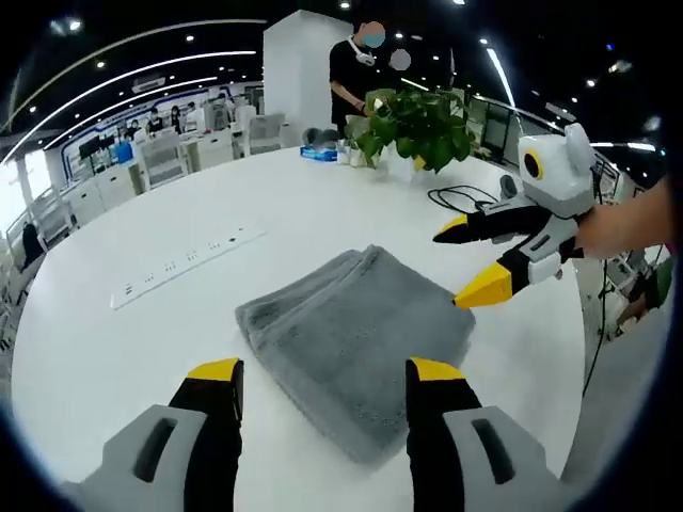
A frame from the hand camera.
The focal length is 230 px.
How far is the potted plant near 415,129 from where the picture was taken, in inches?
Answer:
Approximately 19.3 in
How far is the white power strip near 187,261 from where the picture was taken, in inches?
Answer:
Approximately 12.1 in
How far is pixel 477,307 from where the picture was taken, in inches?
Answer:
Approximately 10.0 in
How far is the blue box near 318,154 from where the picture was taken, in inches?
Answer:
Approximately 30.2 in
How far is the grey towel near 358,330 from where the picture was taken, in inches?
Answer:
Approximately 7.5 in
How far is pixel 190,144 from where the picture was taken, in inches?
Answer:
Approximately 71.2 in
